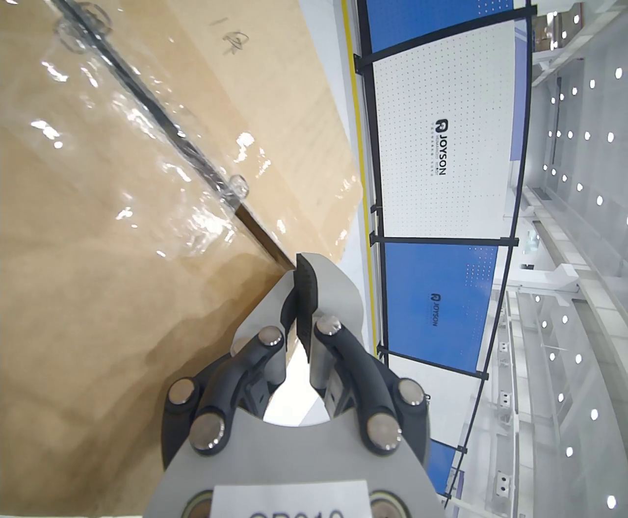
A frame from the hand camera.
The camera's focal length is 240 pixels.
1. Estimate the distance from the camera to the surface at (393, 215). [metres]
2.29 meters.
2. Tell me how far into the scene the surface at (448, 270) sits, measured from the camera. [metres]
2.20 meters.
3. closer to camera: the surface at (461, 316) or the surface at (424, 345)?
The surface at (461, 316).
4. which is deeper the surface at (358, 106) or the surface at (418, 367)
The surface at (418, 367).
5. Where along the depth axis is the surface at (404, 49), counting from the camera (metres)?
1.66 meters.
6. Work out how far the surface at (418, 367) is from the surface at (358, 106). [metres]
2.85 meters.
